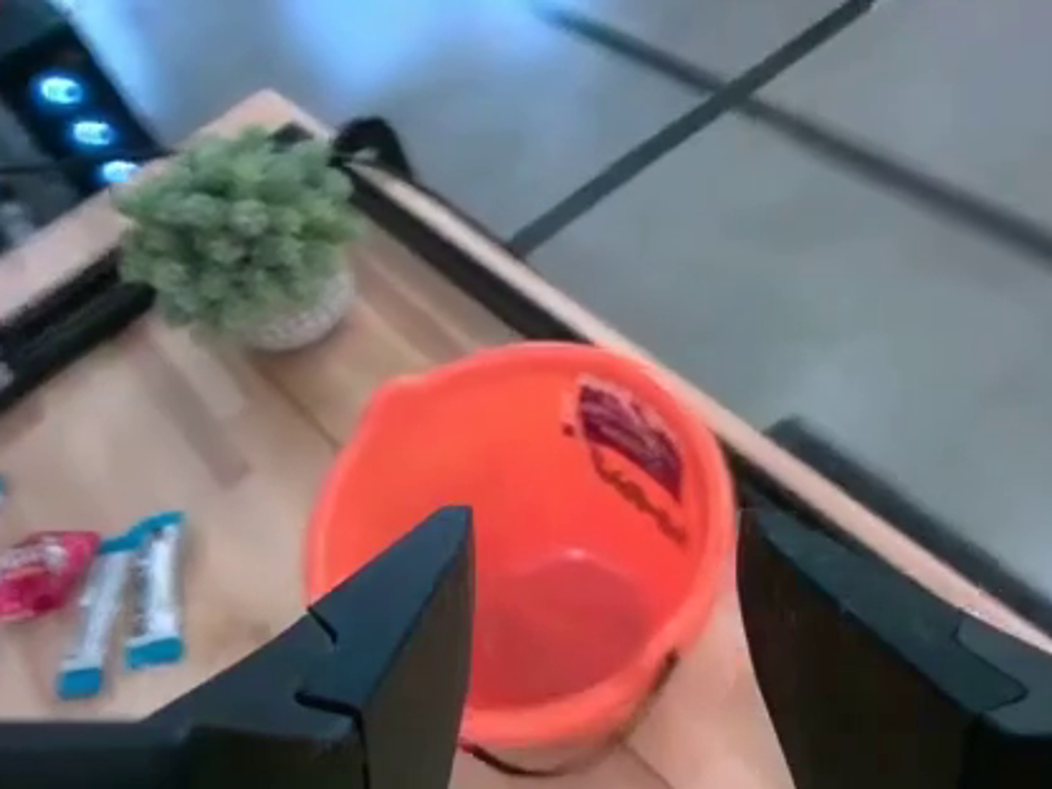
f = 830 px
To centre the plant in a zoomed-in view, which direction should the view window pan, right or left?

left

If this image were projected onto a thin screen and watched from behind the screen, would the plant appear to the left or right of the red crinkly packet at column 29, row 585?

left

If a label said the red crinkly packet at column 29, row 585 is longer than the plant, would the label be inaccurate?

yes

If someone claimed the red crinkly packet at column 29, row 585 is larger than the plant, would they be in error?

yes

